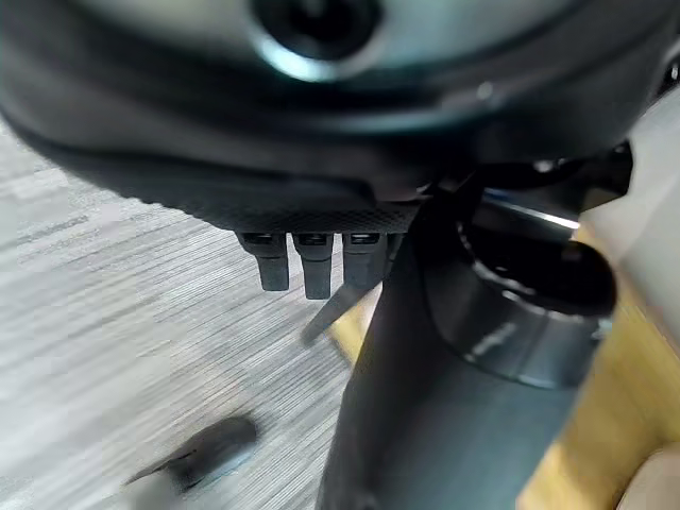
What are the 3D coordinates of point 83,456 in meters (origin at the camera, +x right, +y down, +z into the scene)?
(-0.375, 0.260, 0.443)

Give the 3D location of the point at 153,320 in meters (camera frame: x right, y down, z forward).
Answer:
(-0.308, 0.080, 0.496)

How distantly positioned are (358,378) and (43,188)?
0.648 meters

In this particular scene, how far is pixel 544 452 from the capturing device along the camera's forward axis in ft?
0.198

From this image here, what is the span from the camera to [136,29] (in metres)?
0.042

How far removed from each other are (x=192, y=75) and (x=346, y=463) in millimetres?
87

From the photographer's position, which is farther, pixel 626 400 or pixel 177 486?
pixel 177 486

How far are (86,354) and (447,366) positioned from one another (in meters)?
0.582

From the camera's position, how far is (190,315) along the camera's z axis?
51.3cm

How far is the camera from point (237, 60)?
4.6 centimetres

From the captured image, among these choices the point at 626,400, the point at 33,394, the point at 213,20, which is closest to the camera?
the point at 213,20

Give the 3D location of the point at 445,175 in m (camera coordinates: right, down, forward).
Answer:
(0.017, -0.017, 0.061)

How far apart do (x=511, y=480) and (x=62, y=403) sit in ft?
1.968

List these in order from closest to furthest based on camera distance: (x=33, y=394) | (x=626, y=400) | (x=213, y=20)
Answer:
(x=213, y=20)
(x=626, y=400)
(x=33, y=394)

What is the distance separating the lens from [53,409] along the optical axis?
17.43 inches

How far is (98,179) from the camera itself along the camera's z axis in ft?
0.204

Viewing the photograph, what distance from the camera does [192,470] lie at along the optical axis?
46.6 cm

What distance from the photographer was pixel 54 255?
0.481 m

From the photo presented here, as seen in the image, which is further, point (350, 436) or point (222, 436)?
point (222, 436)

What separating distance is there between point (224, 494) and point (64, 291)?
380mm

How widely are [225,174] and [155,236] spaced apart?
55.0cm

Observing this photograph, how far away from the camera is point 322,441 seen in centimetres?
53.0

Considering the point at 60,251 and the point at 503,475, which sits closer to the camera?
the point at 503,475
